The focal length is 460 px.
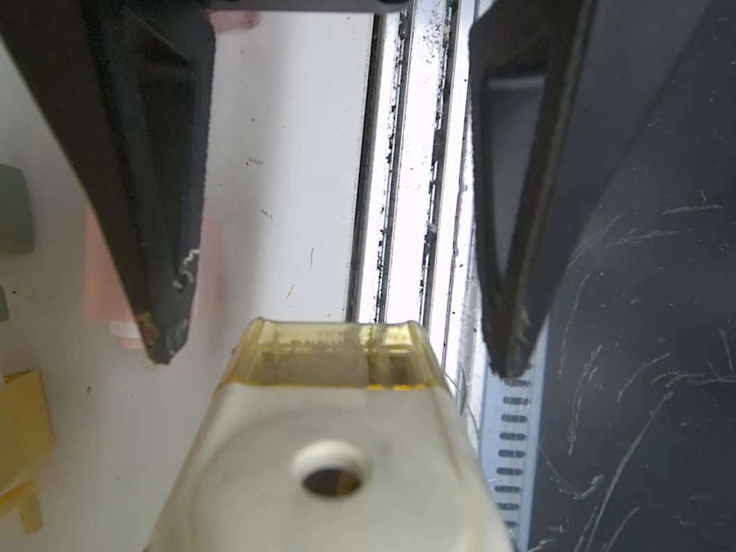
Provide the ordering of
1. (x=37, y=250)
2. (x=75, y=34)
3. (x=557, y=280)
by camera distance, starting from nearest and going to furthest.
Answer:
(x=75, y=34)
(x=557, y=280)
(x=37, y=250)

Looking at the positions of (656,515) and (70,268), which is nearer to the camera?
(70,268)

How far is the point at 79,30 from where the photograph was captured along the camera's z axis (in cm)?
5.8

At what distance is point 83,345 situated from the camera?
0.28m

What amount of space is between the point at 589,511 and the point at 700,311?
14.6 cm

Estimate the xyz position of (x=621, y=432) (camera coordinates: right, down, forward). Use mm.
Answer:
(167, 97, 327)

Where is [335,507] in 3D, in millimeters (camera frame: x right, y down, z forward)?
(-5, 28, 62)

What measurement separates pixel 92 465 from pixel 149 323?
10.13 inches

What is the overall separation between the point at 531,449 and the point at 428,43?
259 mm

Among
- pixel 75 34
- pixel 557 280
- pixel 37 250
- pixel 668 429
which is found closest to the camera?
pixel 75 34

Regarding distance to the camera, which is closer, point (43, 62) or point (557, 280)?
point (43, 62)

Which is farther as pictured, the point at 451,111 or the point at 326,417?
the point at 451,111

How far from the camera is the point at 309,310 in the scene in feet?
0.98

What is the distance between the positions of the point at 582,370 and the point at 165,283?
0.988 ft

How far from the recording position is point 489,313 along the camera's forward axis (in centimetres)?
9.7

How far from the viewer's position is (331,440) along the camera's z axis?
7.0 centimetres

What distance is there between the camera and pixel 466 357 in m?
0.31

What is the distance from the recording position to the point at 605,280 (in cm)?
32.2

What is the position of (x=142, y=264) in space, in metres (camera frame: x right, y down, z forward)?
(-0.041, -0.002, 0.080)

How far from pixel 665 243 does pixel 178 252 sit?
33.3 centimetres

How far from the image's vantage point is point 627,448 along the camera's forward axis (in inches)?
12.93

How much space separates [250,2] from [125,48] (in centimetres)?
4.2

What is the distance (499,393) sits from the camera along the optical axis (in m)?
0.32
